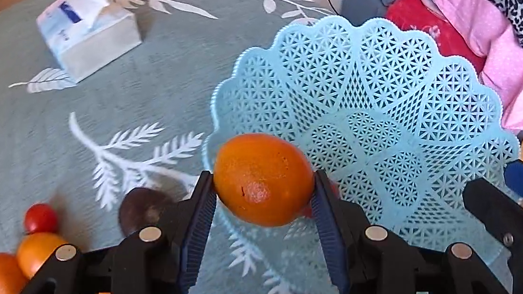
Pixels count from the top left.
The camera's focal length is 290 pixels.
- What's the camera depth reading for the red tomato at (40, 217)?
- 149 mm
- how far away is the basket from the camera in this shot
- 230 mm
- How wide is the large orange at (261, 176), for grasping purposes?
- 39 mm
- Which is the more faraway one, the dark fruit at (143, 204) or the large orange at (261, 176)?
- the dark fruit
